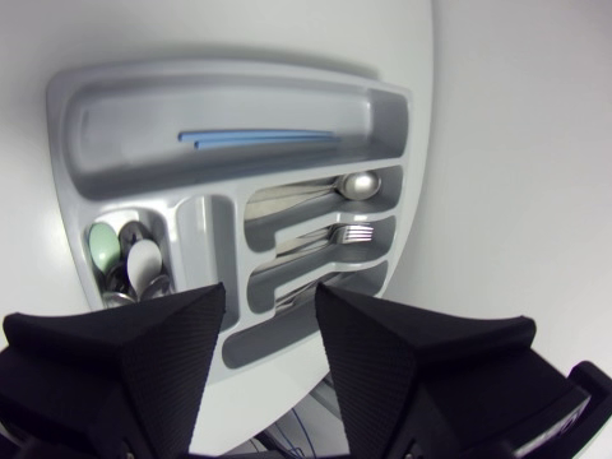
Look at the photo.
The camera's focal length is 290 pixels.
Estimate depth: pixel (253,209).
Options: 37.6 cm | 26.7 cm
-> 26.7 cm
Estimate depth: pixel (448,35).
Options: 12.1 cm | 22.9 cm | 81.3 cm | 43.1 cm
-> 43.1 cm
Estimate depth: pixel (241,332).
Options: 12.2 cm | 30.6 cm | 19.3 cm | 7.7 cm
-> 30.6 cm
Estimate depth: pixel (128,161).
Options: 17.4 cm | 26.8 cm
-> 17.4 cm
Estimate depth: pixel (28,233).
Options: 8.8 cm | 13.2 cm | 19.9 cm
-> 13.2 cm
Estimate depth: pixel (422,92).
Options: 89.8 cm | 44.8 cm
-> 44.8 cm
